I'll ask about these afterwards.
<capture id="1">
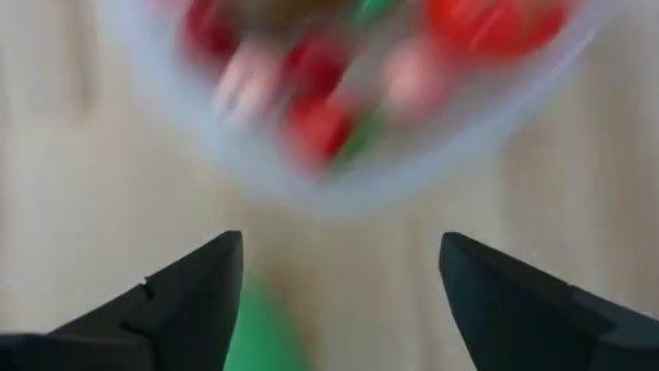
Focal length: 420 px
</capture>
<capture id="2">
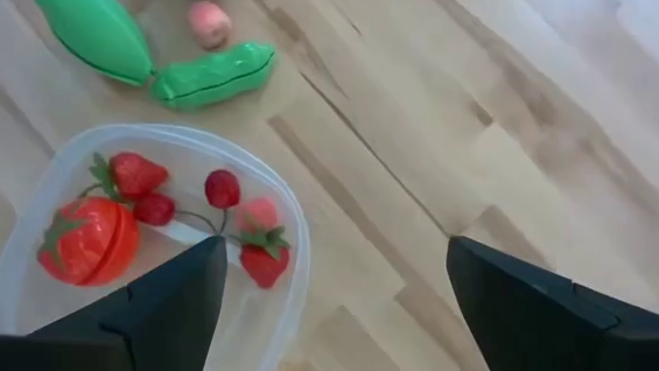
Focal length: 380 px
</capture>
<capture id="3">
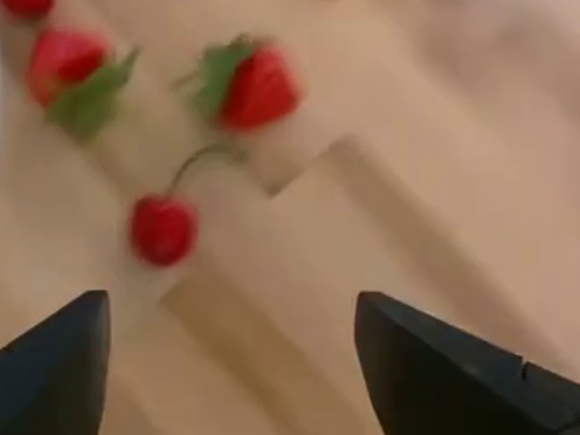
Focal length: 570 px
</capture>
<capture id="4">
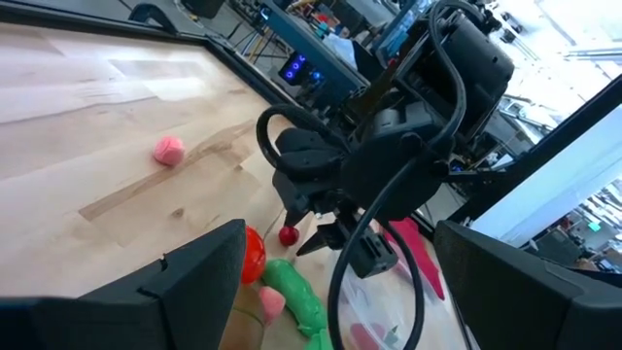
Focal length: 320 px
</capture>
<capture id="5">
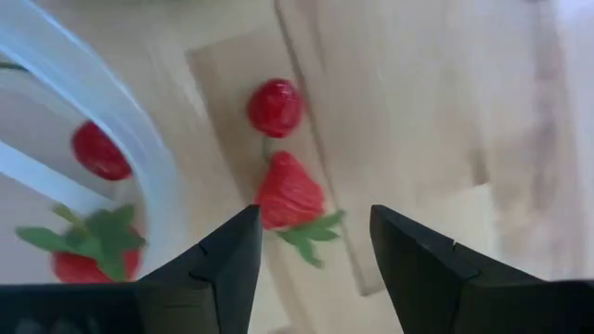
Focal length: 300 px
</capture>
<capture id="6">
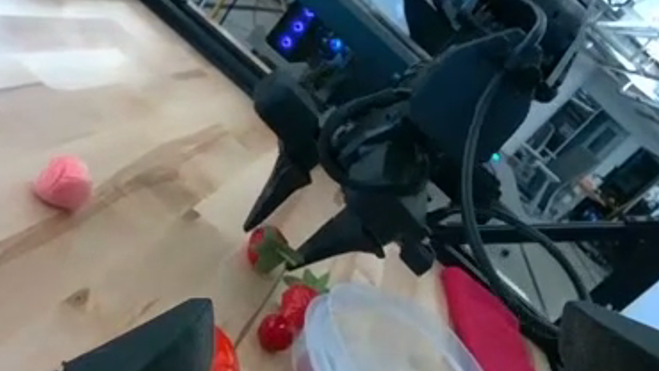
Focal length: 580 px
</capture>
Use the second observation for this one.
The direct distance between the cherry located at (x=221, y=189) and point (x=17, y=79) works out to 18.4 cm.
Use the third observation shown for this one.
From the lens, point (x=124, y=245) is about 20.4 cm away.
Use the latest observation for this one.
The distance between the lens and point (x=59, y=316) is 31.1 cm.
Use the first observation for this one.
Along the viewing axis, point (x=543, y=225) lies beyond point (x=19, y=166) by 4.1 cm.
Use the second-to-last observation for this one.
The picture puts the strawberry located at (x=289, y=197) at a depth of 12.6 cm.
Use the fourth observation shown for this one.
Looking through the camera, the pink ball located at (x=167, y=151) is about 36.3 cm away.
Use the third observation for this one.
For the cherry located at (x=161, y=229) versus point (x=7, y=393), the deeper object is the cherry located at (x=161, y=229).
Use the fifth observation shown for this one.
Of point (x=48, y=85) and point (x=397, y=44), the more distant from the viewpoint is point (x=397, y=44).
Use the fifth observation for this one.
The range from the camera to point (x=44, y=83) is 12.1 cm.
